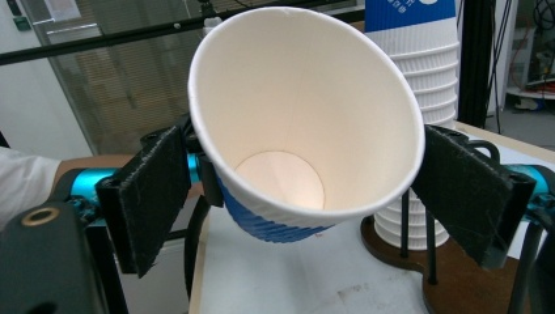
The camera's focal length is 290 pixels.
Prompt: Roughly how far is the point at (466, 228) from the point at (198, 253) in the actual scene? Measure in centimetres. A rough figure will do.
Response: Estimated: 35 centimetres.

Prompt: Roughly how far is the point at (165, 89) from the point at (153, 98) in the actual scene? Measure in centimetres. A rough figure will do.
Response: Estimated: 9 centimetres.

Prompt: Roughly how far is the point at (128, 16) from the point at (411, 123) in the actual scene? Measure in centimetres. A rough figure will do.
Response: Estimated: 172 centimetres.

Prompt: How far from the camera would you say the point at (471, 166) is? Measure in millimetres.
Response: 78 millimetres, roughly.

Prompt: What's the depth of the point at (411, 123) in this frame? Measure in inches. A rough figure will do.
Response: 4 inches, roughly.

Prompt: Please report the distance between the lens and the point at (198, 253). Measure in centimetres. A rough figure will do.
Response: It's roughly 37 centimetres from the lens.

